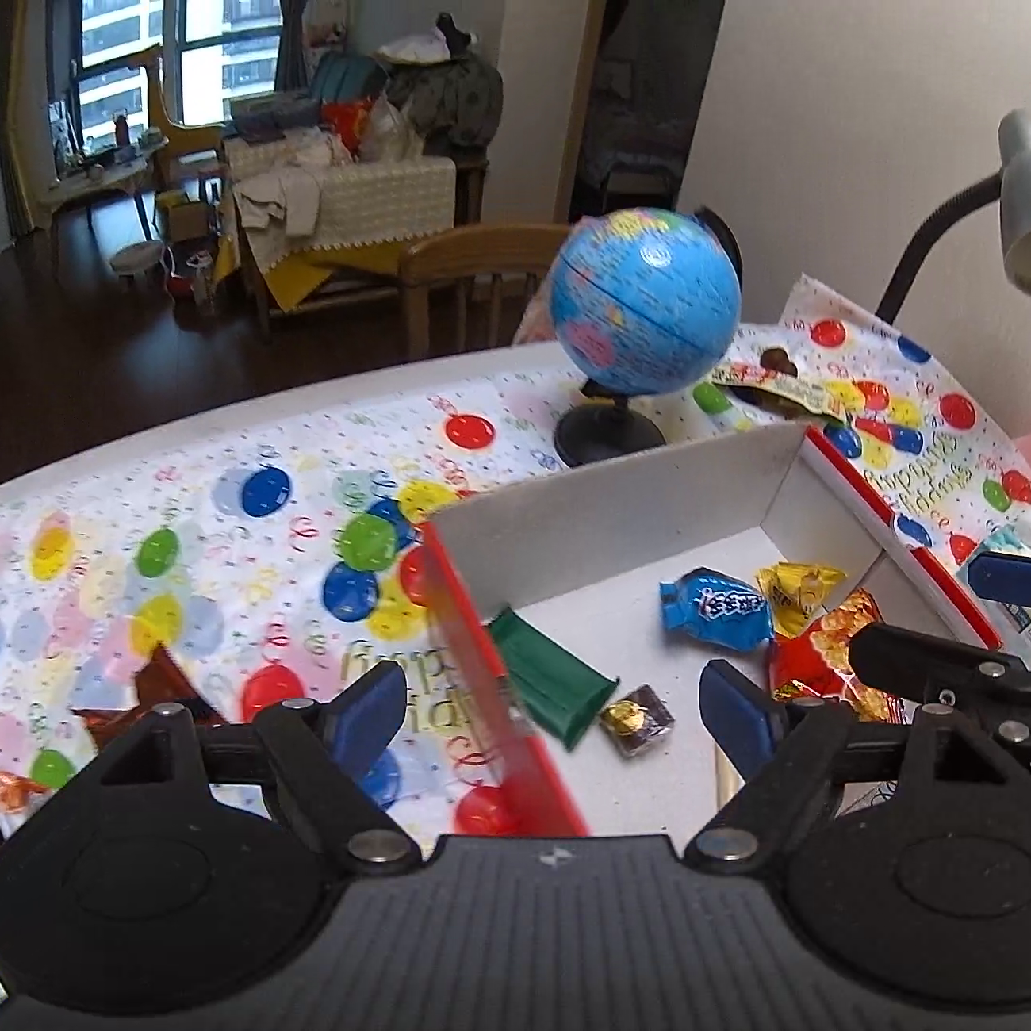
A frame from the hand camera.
**Suppose the image is cut down the middle and the two halves trade places. Would the blue packet seen at (711, 607) then sit in the right-hand half?**
No

**Sweeping sideways from the photo's centre, which direction gets you to the edge without ever passing the red chip bag seen at (822, 659), left or right?**
Left

**From this camera angle, which side of the green packet seen at (553, 675) should you search to find the yellow wrapper: left or right?**
Right

